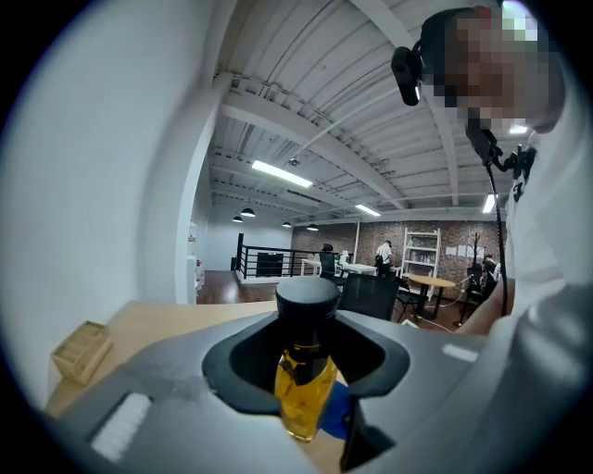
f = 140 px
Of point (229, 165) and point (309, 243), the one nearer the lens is point (229, 165).
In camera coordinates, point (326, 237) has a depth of 5.60 m.
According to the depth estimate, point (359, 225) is 5.09 m from the camera.
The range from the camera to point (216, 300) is 2.10 m.
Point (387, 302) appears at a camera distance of 0.99 m.
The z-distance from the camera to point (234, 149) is 2.40 m.
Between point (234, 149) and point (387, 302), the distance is 3.40 m.
